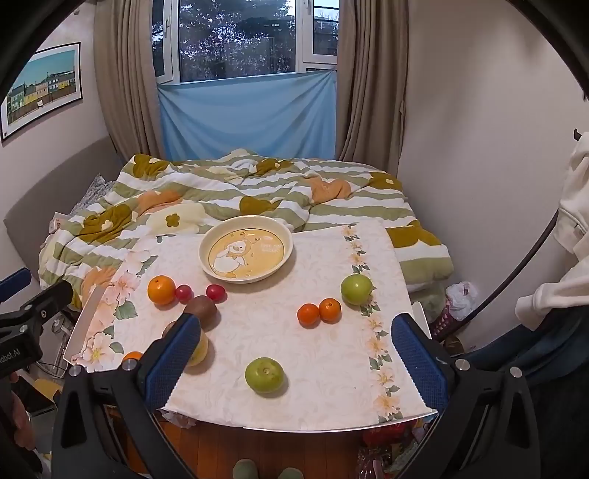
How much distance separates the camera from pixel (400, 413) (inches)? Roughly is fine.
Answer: The depth is 9in.
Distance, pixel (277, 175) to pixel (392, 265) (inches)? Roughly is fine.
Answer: Best guess: 35in.
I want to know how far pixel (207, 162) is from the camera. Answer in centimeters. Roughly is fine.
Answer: 133cm, roughly.
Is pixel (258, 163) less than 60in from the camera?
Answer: yes
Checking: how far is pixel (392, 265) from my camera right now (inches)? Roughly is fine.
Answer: Maybe 17in.
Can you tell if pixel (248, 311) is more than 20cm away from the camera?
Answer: yes
